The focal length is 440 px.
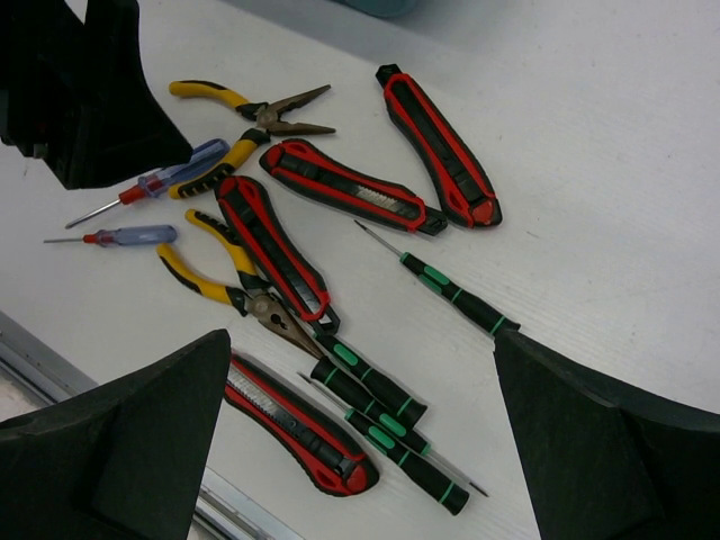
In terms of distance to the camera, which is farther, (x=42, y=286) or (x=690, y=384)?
(x=42, y=286)

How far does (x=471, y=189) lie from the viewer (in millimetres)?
318

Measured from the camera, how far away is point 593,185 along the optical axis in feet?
1.060

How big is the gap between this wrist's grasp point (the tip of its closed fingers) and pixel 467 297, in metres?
0.177

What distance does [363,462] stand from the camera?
0.298 m

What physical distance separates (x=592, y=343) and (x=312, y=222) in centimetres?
22.3

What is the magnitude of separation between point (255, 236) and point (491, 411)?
0.704 ft

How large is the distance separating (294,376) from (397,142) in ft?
0.657

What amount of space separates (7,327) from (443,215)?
1.268ft

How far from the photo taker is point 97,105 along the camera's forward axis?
0.660 ft

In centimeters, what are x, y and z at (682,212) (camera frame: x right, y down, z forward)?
(22.4, -4.3, 30.9)

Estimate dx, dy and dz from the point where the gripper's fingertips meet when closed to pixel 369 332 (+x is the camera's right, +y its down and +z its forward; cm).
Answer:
(0.5, 2.1, 18.0)

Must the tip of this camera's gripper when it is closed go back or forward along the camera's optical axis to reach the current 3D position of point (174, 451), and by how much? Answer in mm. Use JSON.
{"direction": "back", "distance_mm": 42}

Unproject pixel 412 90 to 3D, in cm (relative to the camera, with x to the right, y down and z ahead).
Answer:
(3.6, -14.2, 34.4)

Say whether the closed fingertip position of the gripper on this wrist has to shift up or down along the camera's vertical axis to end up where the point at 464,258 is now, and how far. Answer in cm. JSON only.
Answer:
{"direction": "up", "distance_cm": 3.4}

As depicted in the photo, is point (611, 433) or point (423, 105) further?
point (423, 105)

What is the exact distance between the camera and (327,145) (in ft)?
1.196

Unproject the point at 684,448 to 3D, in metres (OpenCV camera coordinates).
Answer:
(0.044, 0.024, 0.061)

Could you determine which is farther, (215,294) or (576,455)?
(215,294)

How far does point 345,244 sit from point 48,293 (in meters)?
0.267

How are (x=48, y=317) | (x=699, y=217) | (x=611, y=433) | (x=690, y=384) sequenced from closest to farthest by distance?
(x=611, y=433), (x=690, y=384), (x=699, y=217), (x=48, y=317)

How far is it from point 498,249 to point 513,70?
0.149 meters

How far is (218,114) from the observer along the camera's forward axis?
38.8 centimetres

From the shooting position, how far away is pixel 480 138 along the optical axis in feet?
1.131

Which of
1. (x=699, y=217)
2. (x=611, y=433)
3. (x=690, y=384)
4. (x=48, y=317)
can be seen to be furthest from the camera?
(x=48, y=317)

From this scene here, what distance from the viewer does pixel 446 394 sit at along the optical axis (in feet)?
1.020

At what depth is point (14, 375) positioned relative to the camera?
0.371 meters
